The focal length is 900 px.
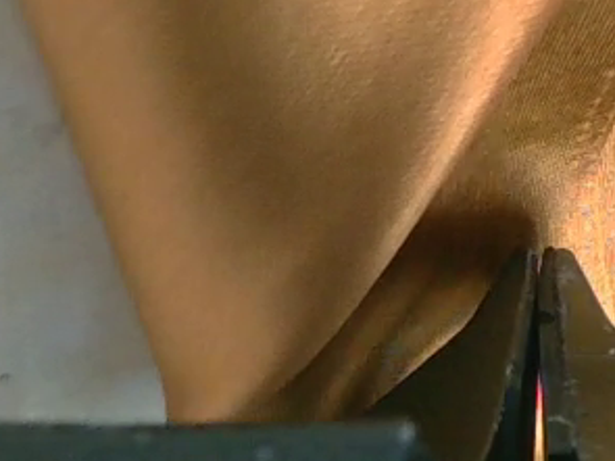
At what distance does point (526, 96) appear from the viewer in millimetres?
116

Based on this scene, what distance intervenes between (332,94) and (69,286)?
0.03 meters

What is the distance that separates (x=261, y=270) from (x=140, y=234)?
0.048 ft

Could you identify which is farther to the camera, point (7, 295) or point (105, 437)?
point (7, 295)

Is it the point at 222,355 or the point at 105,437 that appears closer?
the point at 105,437

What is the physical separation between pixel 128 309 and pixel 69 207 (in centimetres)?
1.6

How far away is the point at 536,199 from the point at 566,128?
12 mm

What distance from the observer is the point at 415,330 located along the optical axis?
13.1 cm

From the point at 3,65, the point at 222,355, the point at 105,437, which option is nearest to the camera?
the point at 105,437

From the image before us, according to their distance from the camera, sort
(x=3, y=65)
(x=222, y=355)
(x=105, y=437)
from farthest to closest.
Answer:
1. (x=222, y=355)
2. (x=3, y=65)
3. (x=105, y=437)

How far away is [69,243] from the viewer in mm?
101

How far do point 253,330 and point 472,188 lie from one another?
34 mm

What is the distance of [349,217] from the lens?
109 mm

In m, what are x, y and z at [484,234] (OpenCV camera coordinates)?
(0.025, 0.001, 0.128)

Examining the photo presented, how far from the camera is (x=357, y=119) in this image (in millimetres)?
102

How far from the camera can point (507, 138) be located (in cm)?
11.9

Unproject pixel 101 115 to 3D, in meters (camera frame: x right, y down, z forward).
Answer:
(-0.019, -0.011, 0.091)

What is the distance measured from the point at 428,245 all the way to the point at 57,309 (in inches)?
1.79

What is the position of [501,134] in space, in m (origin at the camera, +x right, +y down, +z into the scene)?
(0.026, -0.013, 0.118)

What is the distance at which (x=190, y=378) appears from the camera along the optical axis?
11.1 centimetres

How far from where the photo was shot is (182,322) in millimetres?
106

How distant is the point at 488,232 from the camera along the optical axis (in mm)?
128
